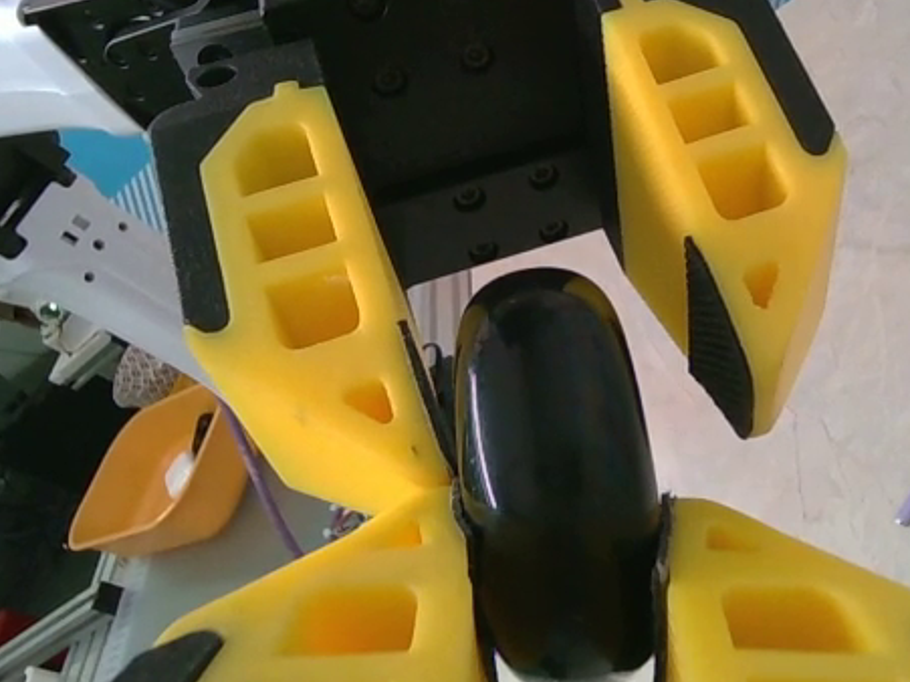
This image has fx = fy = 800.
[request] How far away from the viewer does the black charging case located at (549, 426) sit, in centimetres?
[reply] The black charging case located at (549, 426) sits about 7.7 centimetres away.
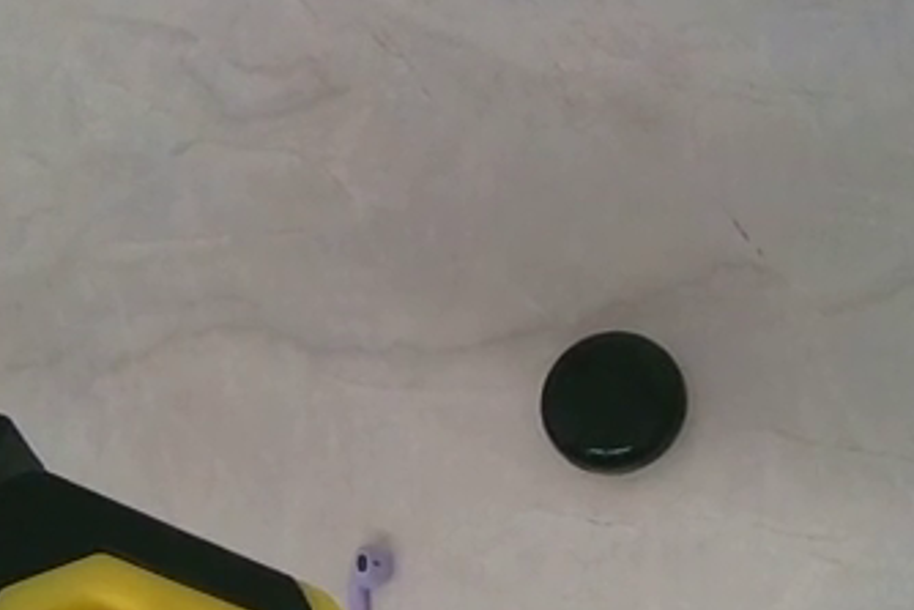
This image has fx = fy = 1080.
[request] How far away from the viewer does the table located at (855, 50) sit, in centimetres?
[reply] The table located at (855, 50) sits about 38.8 centimetres away.
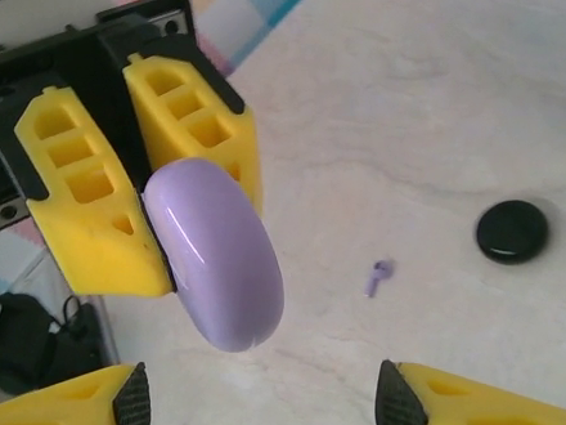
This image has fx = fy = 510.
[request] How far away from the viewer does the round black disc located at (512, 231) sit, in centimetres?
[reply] The round black disc located at (512, 231) sits about 35.7 centimetres away.
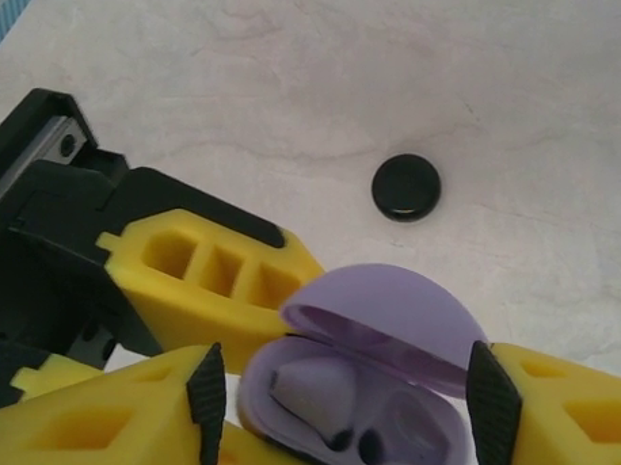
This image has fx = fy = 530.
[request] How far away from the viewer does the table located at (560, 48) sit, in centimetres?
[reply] The table located at (560, 48) sits about 39.4 centimetres away.
